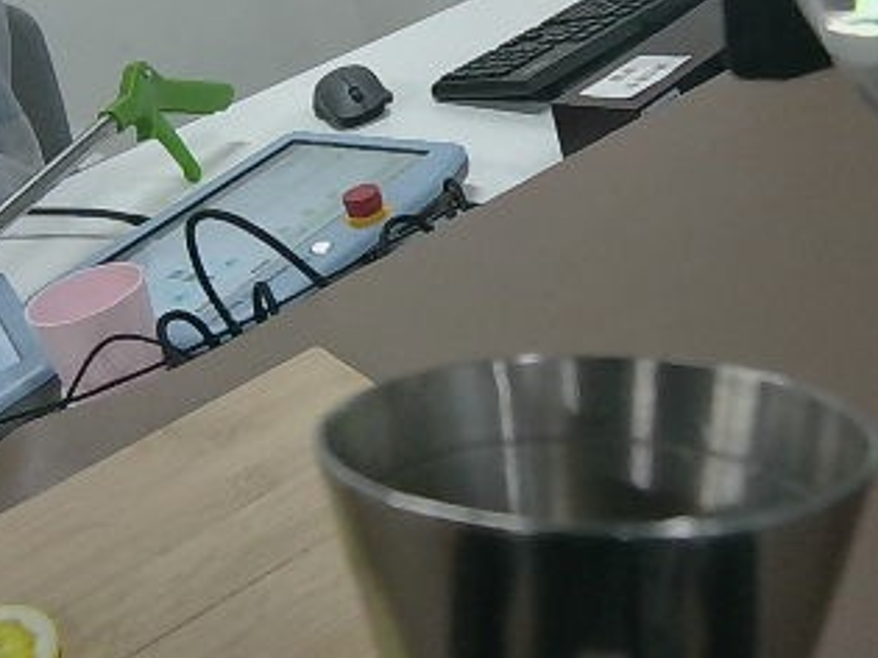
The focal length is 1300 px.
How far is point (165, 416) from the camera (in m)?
0.59
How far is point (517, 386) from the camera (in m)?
0.17
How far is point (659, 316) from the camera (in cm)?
57.4
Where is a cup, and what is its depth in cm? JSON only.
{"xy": [597, 547], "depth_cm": 10.9}
